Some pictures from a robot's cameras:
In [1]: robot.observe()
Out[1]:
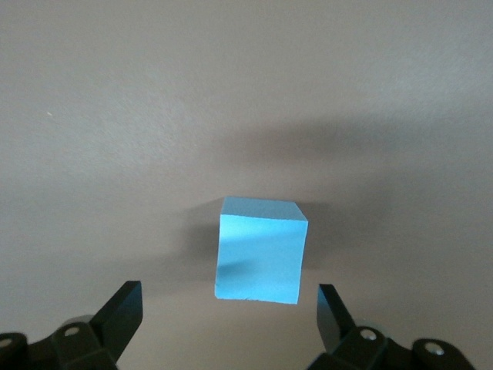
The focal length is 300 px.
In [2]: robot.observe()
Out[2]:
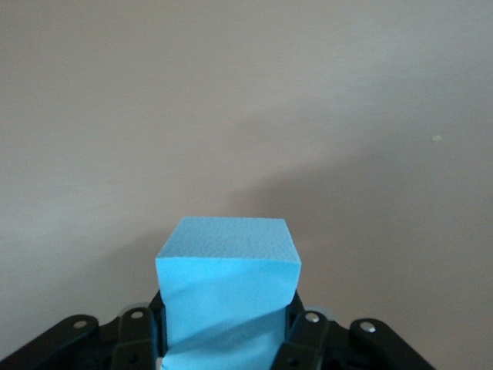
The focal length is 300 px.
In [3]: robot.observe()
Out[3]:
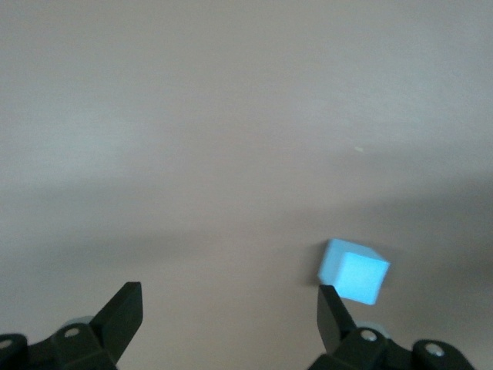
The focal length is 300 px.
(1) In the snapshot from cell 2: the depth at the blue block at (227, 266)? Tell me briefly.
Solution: About 12.0 cm from the camera.
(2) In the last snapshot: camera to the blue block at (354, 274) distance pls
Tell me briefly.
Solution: Around 36.8 cm.
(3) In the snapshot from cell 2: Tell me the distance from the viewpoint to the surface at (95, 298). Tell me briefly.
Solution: Roughly 26.6 cm.
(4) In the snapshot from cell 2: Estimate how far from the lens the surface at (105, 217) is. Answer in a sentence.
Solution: It's 26.3 cm away.
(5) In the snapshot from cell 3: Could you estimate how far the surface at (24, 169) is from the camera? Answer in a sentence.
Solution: It's roughly 41.5 cm from the lens.
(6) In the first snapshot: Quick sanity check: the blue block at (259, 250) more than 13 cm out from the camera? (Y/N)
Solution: Y
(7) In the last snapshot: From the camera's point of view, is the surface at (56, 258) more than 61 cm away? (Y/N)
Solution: N
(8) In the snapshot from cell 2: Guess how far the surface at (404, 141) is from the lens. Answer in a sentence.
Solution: The surface at (404, 141) sits about 29.1 cm away.
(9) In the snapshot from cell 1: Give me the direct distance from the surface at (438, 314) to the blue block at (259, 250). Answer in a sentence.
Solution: It's about 19.8 cm.
